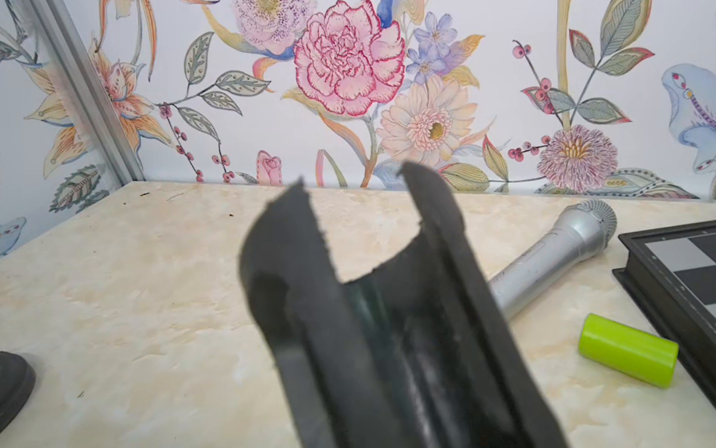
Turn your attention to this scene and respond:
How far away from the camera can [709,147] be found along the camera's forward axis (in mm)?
411

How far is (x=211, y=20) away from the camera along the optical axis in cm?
57.6

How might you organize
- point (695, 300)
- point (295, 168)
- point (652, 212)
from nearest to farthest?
point (695, 300)
point (652, 212)
point (295, 168)

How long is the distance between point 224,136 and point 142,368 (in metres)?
0.380

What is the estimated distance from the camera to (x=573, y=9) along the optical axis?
400 mm

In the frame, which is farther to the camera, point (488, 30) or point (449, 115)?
point (449, 115)

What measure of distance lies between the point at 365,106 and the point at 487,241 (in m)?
0.244

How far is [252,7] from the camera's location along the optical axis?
0.544 meters

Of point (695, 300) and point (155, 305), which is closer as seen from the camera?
point (695, 300)

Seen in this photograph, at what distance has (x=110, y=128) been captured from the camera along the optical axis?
73.0cm

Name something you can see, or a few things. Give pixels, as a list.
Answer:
- mic clip (402,378)

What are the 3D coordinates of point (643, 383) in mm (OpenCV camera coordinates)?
(200, 104, 257)

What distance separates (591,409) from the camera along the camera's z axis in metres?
0.252

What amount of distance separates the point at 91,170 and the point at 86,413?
0.501 metres

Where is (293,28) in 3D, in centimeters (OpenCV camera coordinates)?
(-7.8, -23.2, 53.5)

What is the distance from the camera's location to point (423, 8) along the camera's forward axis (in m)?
0.460

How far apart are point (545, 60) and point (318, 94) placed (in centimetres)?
29.5

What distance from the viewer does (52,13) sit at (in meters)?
0.650
